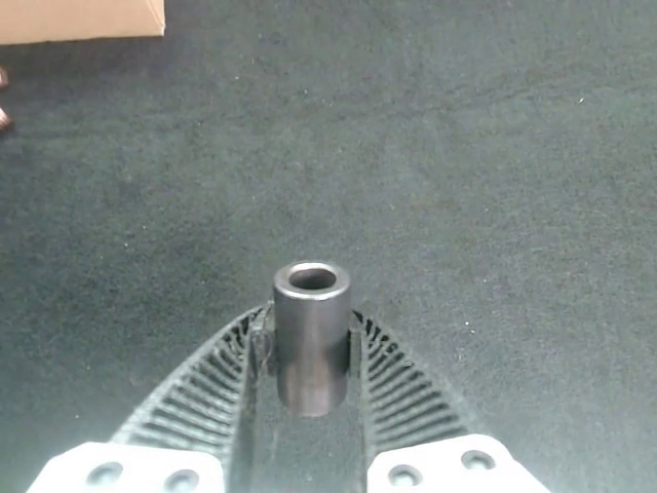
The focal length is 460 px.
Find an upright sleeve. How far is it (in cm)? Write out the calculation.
Pixel: (309, 359)
Edges: (312, 261), (312, 416)
Apparent span = 416 - 261 = 155 px
Actual span: about 4.2 cm
Distance from the camera = focal length * actual span / apparent span = 460 * 4.2 / 155 = 12.5 cm
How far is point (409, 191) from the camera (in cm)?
20.9
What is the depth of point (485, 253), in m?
0.205
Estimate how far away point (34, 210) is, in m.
0.200
